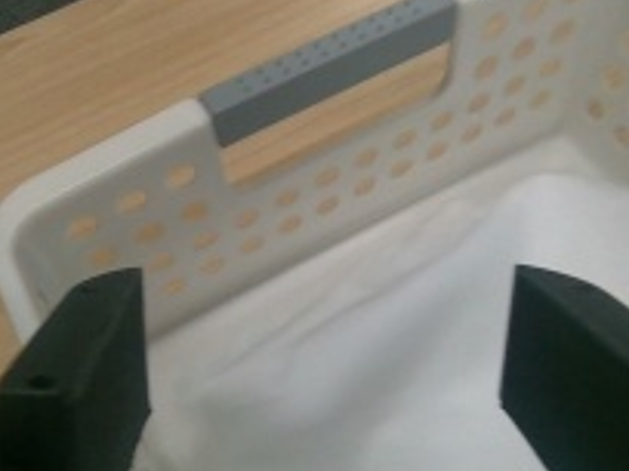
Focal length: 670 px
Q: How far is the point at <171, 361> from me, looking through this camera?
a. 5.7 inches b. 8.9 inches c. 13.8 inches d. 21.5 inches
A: b. 8.9 inches
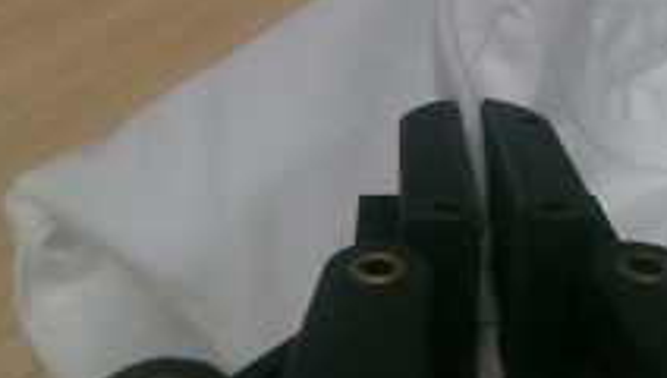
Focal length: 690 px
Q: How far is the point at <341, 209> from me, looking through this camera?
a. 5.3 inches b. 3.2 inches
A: a. 5.3 inches
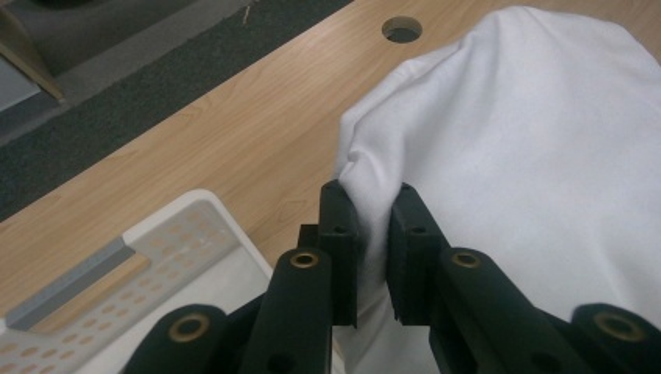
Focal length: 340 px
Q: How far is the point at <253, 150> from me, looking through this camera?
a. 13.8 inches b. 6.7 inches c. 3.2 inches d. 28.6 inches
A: a. 13.8 inches
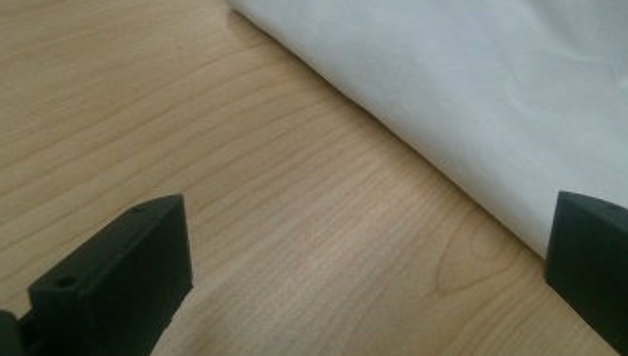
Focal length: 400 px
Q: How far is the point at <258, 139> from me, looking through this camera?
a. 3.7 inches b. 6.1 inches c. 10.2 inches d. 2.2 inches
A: b. 6.1 inches
